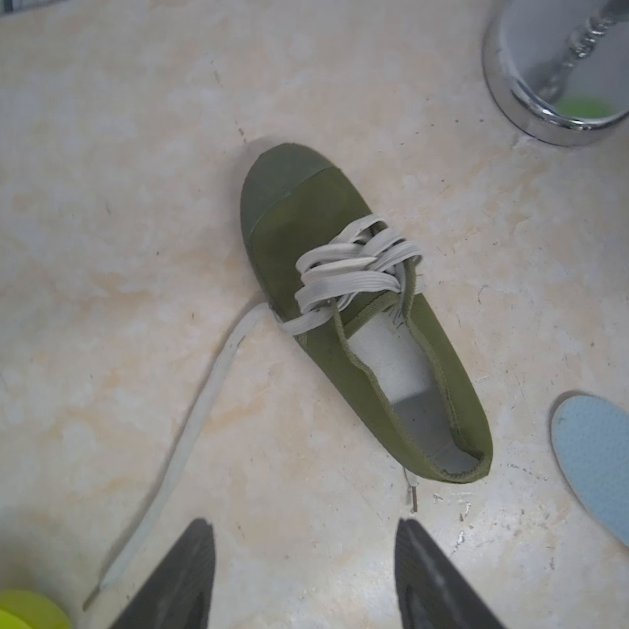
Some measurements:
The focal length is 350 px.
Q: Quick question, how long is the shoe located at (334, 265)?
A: 24.5 centimetres
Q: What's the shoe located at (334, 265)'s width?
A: 8.3 centimetres
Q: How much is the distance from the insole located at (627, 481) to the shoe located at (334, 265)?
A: 29.3 centimetres
